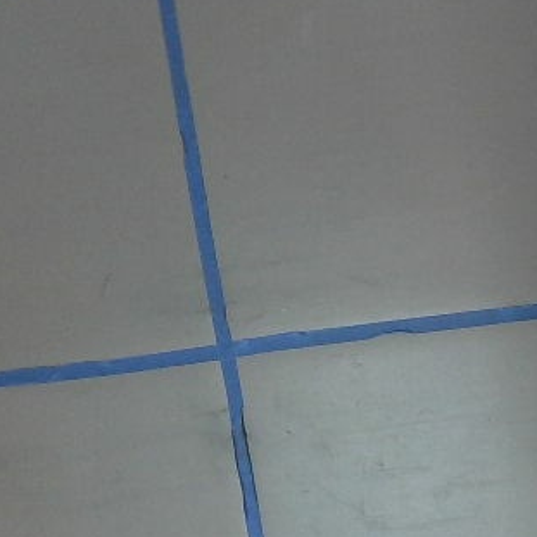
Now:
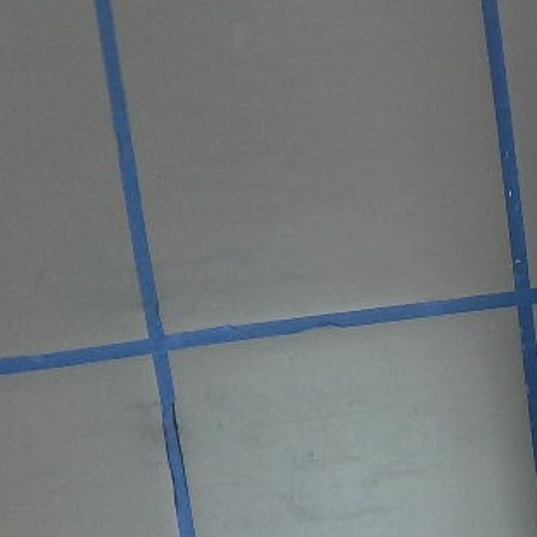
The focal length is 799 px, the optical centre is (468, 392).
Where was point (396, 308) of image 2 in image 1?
[469, 314]
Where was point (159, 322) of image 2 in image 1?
[227, 327]
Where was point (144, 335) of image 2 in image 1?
[211, 341]
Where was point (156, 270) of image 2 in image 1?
[223, 274]
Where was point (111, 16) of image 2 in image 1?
[174, 7]
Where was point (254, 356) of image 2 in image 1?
[323, 363]
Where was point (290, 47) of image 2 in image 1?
[360, 37]
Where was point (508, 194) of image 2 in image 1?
out of view
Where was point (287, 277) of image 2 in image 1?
[357, 281]
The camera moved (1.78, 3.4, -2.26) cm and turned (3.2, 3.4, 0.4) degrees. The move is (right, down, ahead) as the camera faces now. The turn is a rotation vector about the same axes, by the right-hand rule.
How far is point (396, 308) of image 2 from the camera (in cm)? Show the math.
Same point in image 1: (469, 314)
Lens distortion: small
Corrected for the turn = (469, 314) rotated by (-3.2, -3.4, -0.4) degrees = (421, 359)
Shift in y = 359 - 308 = 51 px
Pixels from centre = 359 - 392 = -33 px
Depth = (focal length × move down - pixels from centre × move ahead) / shift = (799 × 3.4 - (-33) × (-2.26)) / 51 = (2716.6 - 74.58) / 51 = 2642.02 / 51 = 51.8 cm
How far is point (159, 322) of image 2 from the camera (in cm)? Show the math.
Same point in image 1: (227, 327)
Lens distortion: small
Corrected for the turn = (227, 327) rotated by (-3.2, -3.4, -0.4) degrees = (175, 373)
Shift in y = 373 - 322 = 51 px
Pixels from centre = 373 - 392 = -19 px
Depth = (focal length × move down - pixels from centre × move ahead) / shift = (799 × 3.4 - (-19) × (-2.26)) / 51 = (2716.6 - 42.94) / 51 = 2673.66 / 51 = 52.4 cm
